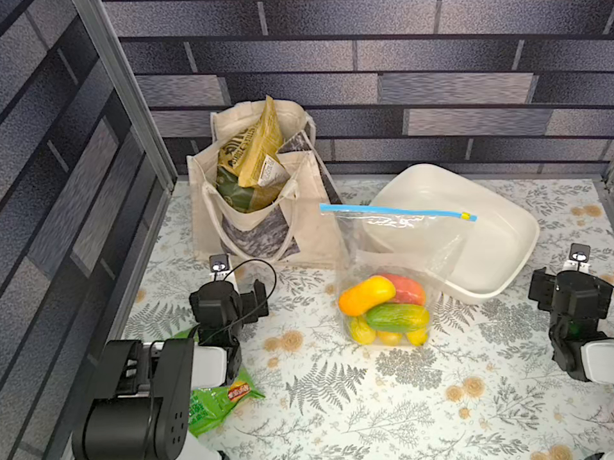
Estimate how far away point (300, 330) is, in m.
0.96
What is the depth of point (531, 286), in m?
0.90
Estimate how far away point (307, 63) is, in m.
1.02
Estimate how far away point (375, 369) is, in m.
0.91
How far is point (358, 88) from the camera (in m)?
1.08
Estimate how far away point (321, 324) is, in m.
0.97
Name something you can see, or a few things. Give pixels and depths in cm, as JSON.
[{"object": "green mango near tote", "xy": [363, 330], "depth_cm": 90.8}, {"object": "green mango at right", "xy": [398, 318], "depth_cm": 87.3}, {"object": "red mango", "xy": [407, 289], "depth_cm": 90.3}, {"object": "clear zip-top bag", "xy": [385, 267], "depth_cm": 106.7}, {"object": "orange mango at back", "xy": [376, 289], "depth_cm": 87.3}, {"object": "yellow snack packet in tote", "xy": [253, 152], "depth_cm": 92.5}]
